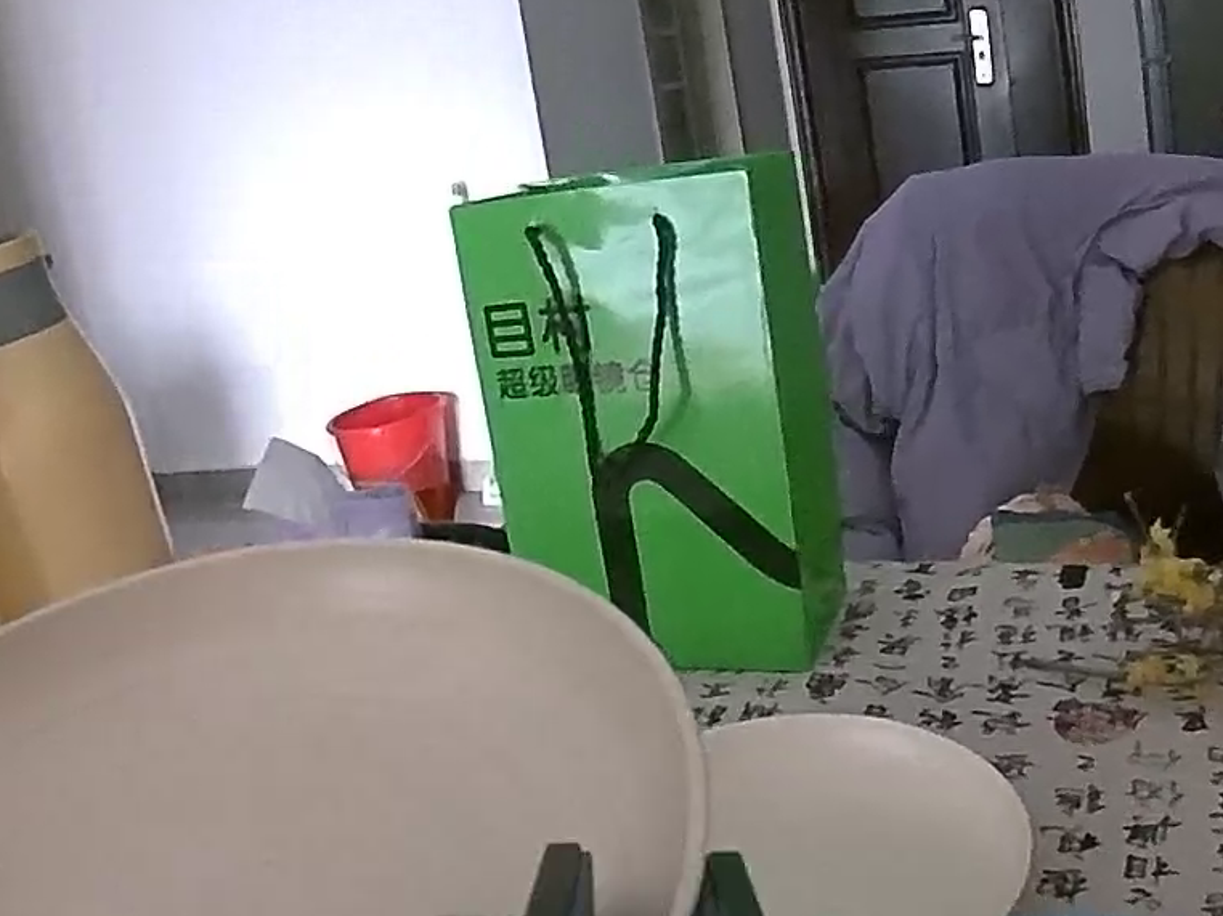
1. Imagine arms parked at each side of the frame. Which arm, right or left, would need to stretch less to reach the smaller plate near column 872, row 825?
right
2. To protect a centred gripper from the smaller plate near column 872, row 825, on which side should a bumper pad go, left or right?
right
